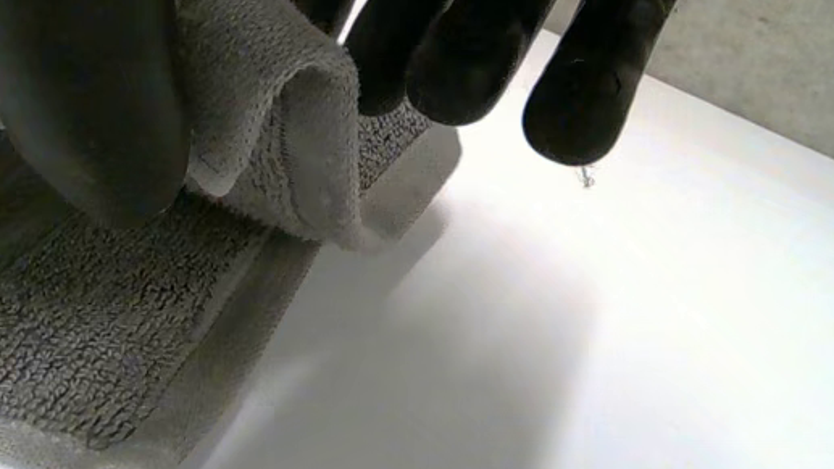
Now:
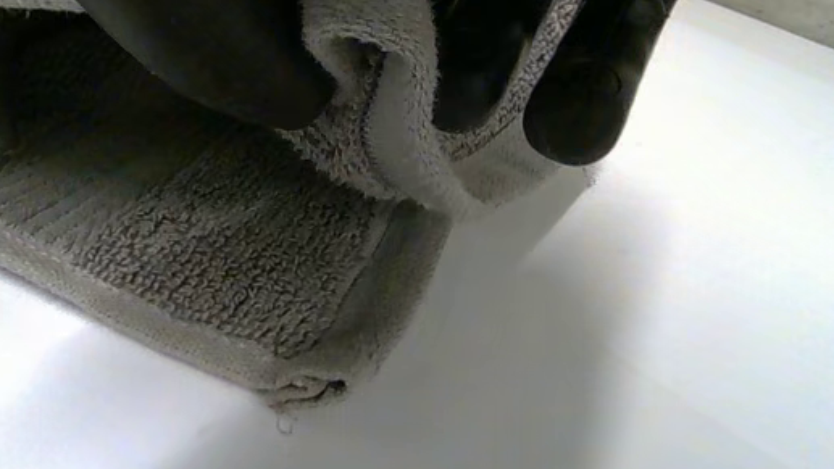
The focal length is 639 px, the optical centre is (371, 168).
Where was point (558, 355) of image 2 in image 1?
[378, 425]
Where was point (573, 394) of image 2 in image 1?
[385, 462]
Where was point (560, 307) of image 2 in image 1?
[388, 376]
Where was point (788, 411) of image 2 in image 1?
[581, 467]
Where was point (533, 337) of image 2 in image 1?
[356, 408]
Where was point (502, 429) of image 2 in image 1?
out of view
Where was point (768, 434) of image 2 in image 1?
out of view
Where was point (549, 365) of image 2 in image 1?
[367, 435]
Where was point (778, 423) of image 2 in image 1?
out of view
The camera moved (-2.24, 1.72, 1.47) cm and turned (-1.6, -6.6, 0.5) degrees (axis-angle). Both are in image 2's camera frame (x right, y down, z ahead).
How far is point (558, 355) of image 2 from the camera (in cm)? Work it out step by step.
Match in image 1: (378, 425)
Lens distortion: small
Without the rotation = (378, 425) rotated by (1.6, 6.6, -0.5) degrees = (454, 406)
Parallax in x = 454 − 558 = -104 px
Pixels from centre = 454 − 371 = 83 px
Depth = (focal length × move right − pixels from centre × move ahead) / parallax = (639 × (-2.24) − 83 × 1.47) / (-104) = (-1431.36 − 122.01) / (-104) = -1553.37 / (-104) = 14.9 cm
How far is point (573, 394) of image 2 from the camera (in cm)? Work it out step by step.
Match in image 1: (385, 462)
Lens distortion: small
Without the rotation = (385, 462) rotated by (1.6, 6.6, -0.5) degrees = (461, 443)
Parallax in x = 461 − 573 = -112 px
Pixels from centre = 461 − 371 = 90 px
Depth = (focal length × move right − pixels from centre × move ahead) / parallax = (639 × (-2.24) − 90 × 1.47) / (-112) = (-1431.36 − 132.3) / (-112) = -1563.66 / (-112) = 14.0 cm
